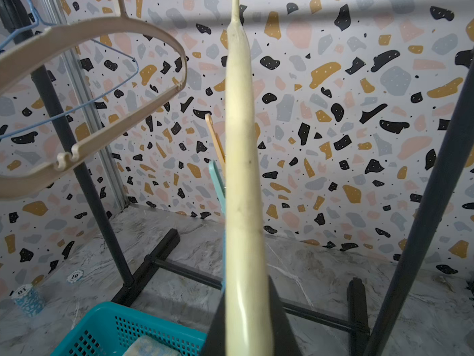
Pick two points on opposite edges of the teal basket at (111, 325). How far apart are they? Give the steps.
Real span ≈ 25.3 cm
Opposite edges: (70, 331), (199, 331)
Span in the image = 199 - 70 = 129 px
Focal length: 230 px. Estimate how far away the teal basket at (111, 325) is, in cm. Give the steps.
Distance from the camera = focal length × real span / span in the image = 230 × 25.3 / 129 = 45.1 cm
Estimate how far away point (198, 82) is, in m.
0.635
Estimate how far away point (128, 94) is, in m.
0.728
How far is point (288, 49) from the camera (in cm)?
51.8
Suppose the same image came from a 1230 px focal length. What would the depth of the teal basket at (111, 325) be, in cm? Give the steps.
Distance from the camera = focal length × real span / span in the image = 1230 × 25.3 / 129 = 241.2 cm
